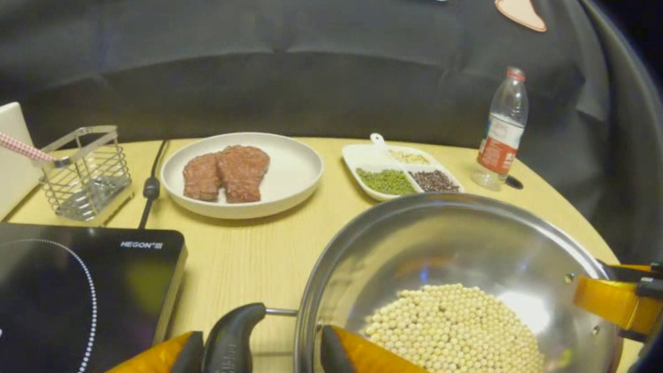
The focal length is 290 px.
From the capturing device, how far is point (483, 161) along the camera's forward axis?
0.45 metres

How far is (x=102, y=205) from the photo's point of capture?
0.26m

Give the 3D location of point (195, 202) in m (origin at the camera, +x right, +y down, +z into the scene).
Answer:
(-0.144, 0.018, 0.279)

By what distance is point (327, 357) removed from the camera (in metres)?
0.11

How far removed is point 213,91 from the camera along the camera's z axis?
0.45m

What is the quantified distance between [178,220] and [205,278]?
0.10 meters

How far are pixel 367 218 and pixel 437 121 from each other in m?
0.46

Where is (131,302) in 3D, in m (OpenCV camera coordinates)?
(-0.122, 0.084, 0.133)

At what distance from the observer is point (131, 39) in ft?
1.17

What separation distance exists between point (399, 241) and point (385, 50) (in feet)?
1.39

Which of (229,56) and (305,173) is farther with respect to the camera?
(229,56)

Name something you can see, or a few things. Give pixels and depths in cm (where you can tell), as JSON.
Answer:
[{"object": "steel pot", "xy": [443, 241], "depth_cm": 23.0}, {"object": "black induction cooktop", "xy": [40, 305], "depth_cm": 10.0}, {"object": "wire basket", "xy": [87, 173]}, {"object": "cable", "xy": [149, 189]}]

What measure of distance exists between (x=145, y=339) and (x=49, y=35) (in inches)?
25.04

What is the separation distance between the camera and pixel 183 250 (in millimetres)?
192

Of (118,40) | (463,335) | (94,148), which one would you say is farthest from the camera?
(118,40)

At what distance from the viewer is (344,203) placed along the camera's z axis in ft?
1.18

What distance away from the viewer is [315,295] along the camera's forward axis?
0.14 meters

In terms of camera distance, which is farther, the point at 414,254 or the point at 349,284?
the point at 414,254
